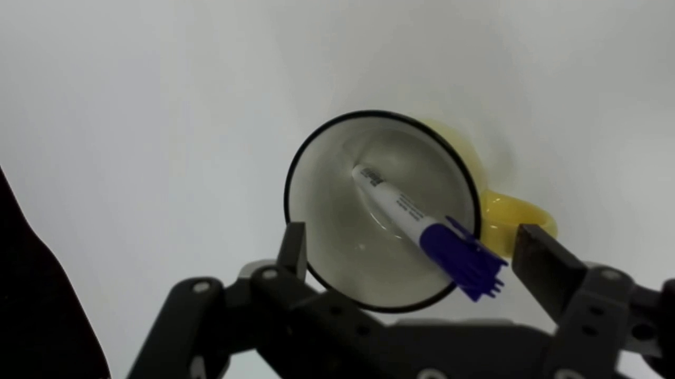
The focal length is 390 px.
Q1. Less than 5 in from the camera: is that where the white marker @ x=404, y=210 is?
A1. no

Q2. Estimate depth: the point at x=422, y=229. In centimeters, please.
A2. Roughly 17.6 cm from the viewpoint.

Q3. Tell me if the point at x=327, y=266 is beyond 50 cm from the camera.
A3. no

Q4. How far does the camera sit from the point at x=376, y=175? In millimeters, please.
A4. That's 234 mm.

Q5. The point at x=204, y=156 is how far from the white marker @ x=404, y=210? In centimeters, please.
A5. Around 20.6 cm, point to point.

